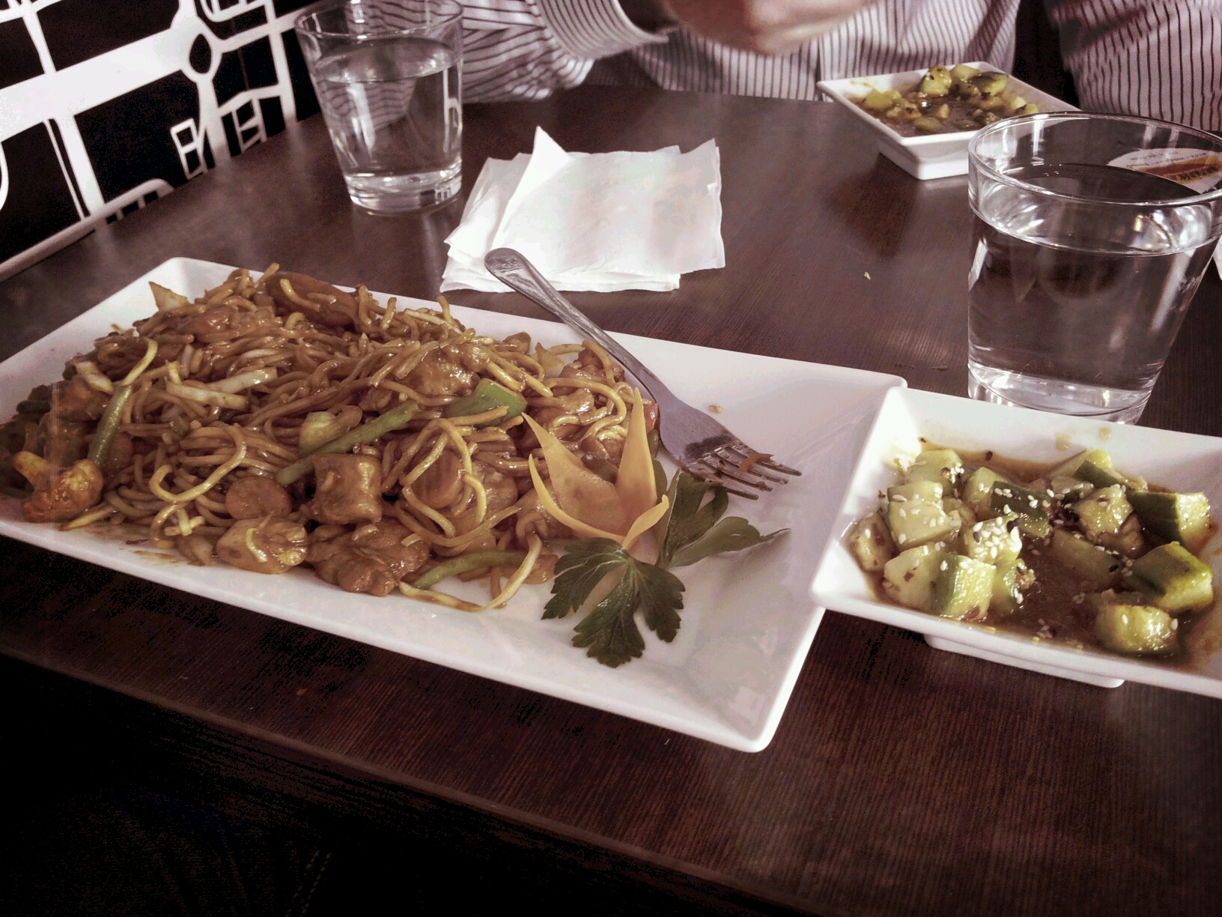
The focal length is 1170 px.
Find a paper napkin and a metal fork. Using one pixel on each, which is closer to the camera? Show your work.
Paper napkin: pixel (593, 216), depth ≈ 71.5 cm
Metal fork: pixel (675, 415), depth ≈ 52.4 cm
Compare the depths: 52.4 < 71.5
Closer: metal fork
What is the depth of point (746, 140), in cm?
84.3
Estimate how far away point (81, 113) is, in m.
0.772
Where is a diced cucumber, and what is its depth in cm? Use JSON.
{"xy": [1173, 578], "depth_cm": 38.3}
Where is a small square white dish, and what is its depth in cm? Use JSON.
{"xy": [929, 144], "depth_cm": 74.0}
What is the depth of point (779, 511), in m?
0.478
